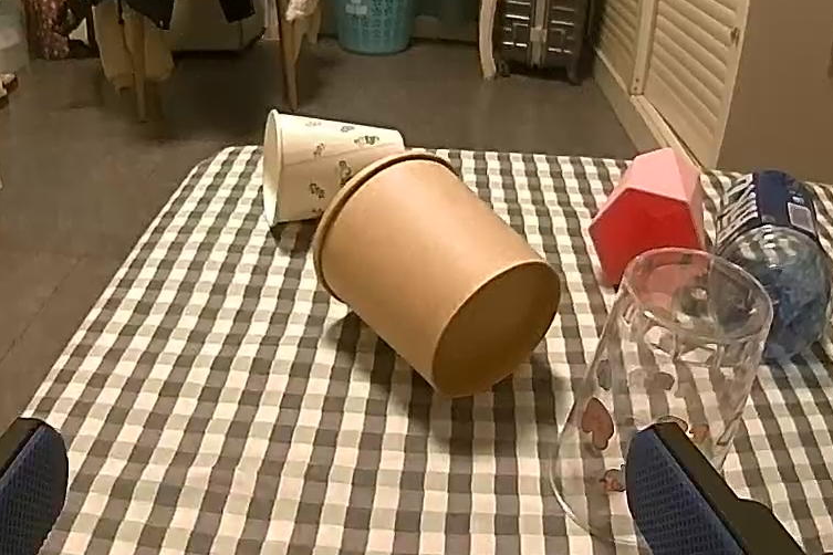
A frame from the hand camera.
> I'd like to know the width of the brown paper cup at (428, 266).
The brown paper cup at (428, 266): about 0.074 metres.
> Length of the brown paper cup at (428, 266) (longest side)?
Somewhere around 0.115 metres.
